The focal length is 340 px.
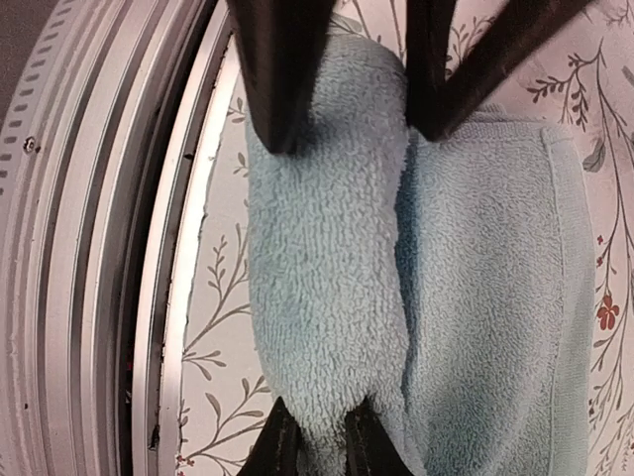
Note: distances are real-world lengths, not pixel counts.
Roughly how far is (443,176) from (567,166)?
0.208 feet

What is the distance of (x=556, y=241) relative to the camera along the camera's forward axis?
0.376 ft

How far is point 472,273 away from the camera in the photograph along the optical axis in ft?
0.365

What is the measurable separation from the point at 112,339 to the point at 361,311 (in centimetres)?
13.1

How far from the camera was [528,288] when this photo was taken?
0.112 meters

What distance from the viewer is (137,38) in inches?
5.69

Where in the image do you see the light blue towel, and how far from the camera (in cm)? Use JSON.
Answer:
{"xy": [327, 228], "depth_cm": 8.0}

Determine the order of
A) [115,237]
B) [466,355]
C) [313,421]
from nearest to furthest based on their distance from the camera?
[313,421] < [466,355] < [115,237]

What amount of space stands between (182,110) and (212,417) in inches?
5.67

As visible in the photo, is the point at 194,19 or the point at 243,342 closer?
the point at 243,342

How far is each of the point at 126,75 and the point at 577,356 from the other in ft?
0.831

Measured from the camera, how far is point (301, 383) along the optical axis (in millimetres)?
75

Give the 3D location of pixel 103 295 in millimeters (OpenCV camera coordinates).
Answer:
(-101, 28, 135)

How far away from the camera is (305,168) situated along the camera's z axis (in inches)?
3.25

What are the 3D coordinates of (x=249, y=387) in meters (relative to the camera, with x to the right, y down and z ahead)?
(-0.027, 0.060, 0.123)

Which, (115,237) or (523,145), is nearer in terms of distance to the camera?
(523,145)

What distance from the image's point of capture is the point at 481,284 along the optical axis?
0.111 meters

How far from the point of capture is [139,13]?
147 millimetres
